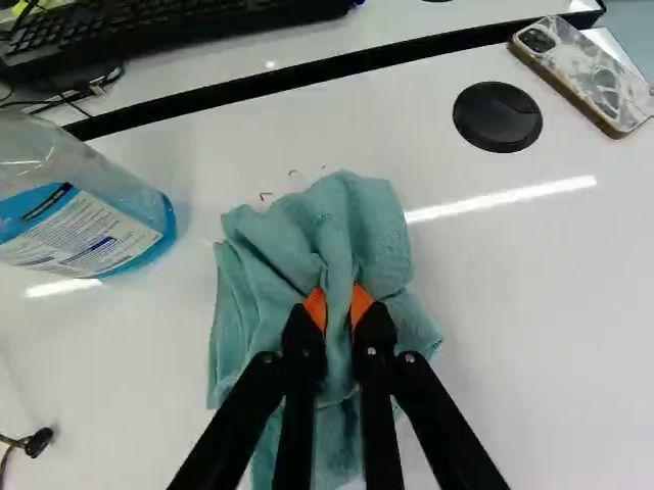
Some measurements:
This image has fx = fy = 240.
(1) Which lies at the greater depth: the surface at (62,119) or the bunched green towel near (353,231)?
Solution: the surface at (62,119)
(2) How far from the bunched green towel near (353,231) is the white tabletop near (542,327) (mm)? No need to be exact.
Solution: 180 millimeters
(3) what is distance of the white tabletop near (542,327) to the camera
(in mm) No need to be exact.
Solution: 199 millimeters
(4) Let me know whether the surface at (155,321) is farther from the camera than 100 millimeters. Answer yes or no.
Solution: yes
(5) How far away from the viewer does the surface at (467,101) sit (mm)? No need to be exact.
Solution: 257 millimeters
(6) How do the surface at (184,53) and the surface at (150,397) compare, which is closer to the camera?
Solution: the surface at (150,397)
